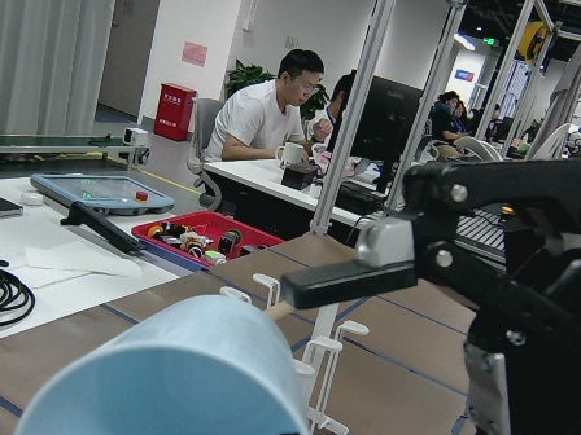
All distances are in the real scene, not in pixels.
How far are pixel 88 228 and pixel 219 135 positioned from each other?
161.6cm

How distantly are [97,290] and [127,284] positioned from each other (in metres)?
0.068

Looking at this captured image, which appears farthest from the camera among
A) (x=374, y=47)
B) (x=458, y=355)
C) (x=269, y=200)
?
(x=269, y=200)

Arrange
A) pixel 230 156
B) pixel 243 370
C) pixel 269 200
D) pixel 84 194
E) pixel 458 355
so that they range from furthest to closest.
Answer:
pixel 230 156, pixel 269 200, pixel 84 194, pixel 458 355, pixel 243 370

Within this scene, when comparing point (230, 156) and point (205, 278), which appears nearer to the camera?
point (205, 278)

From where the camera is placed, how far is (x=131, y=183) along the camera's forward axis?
5.135 feet

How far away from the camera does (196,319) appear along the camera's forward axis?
0.559ft

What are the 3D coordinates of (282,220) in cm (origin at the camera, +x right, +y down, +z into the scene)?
(-3.1, 1.3, 219.5)

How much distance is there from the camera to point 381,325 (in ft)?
3.310

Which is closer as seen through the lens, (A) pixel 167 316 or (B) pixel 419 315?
(A) pixel 167 316

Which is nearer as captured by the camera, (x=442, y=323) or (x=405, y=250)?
(x=405, y=250)

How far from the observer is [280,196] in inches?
82.07

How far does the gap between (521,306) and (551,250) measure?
27 millimetres

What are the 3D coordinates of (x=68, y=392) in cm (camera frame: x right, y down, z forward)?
(-6.3, 5.0, 16.6)

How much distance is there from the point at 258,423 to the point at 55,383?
0.261 feet

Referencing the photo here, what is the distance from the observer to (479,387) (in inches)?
8.05

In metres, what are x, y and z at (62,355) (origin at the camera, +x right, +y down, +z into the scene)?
(-0.259, 0.157, 0.669)

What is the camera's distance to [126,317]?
2.601 ft

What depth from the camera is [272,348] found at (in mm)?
179

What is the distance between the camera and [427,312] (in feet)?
3.702

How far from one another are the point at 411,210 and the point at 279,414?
0.080m

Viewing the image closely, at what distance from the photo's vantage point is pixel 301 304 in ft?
0.585

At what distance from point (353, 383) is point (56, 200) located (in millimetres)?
878
